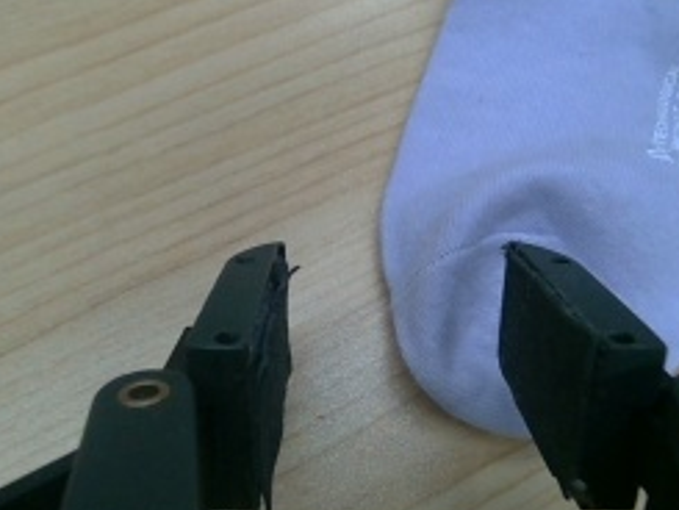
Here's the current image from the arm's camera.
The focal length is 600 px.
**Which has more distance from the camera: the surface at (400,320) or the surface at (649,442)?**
The more distant is the surface at (400,320).

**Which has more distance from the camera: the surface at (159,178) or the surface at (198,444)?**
The more distant is the surface at (159,178).

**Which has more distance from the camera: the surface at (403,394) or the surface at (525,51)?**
The more distant is the surface at (525,51).

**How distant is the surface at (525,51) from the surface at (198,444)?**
About 13.8 centimetres.

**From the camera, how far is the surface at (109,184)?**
14.2 centimetres, roughly.

